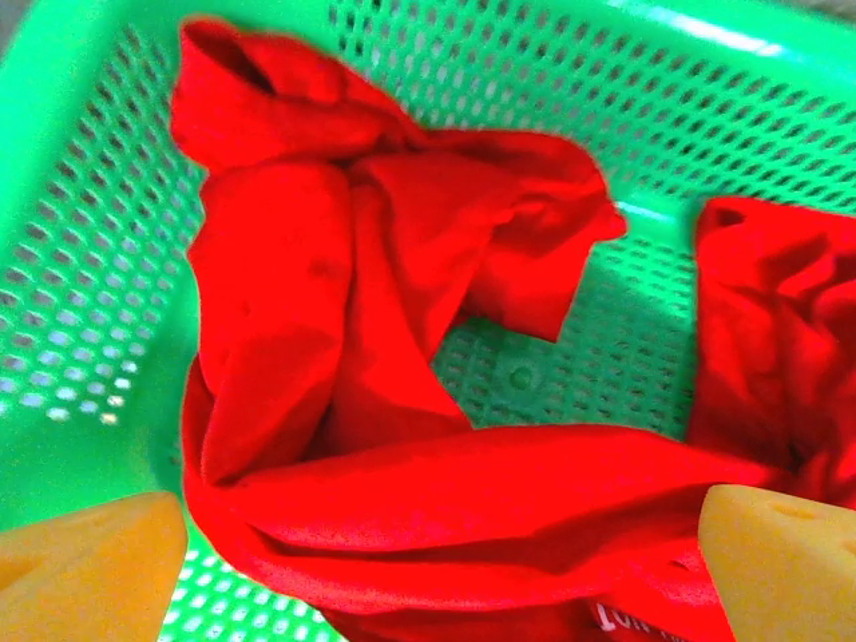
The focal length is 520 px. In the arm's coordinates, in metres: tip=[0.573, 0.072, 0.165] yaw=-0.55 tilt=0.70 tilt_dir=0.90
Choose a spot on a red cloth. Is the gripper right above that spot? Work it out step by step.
Red cloth: pixel (361, 230)
Where the gripper would land: (424, 493)
Error right in the image ≈ -0.019 m
Error up in the image ≈ 0.083 m
Image right, in the arm's axes = (cos(yaw), sin(yaw)) = (cos(-0.55), sin(-0.55)) = (0.853, -0.523)
Image up, in the arm's axes = (-sin(yaw), cos(yaw)) = (0.523, 0.853)
Move = error right · image right + error up · image up = -0.019 · (0.853, -0.523) + 0.083 · (0.523, 0.853) = (0.027, 0.081) m
Target = tip + move = (0.573, 0.072) + (0.027, 0.081) = (0.600, 0.153) m
Length of the move = √(0.027² + 0.081²) = 0.085 m
Lined up (within 0.02 m)? 0.085 ≥ 0.02, so no
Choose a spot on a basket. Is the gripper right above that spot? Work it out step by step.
Basket: pixel (697, 100)
Where the gripper would land: (424, 493)
Error right in the image ≈ 0.107 m
Error up in the image ≈ 0.138 m
Image right, in the arm's axes = (cos(yaw), sin(yaw)) = (cos(-0.55), sin(-0.55)) = (0.853, -0.523)
Image up, in the arm's axes = (-sin(yaw), cos(yaw)) = (0.523, 0.853)
Move = error right · image right + error up · image up = 0.107 · (0.853, -0.523) + 0.138 · (0.523, 0.853) = (0.163, 0.062) m
Target = tip + move = (0.573, 0.072) + (0.163, 0.062) = (0.736, 0.134) m
Length of the move = √(0.163² + 0.062²) = 0.174 m
Lined up (within 0.02 m)? 0.174 ≥ 0.02, so no
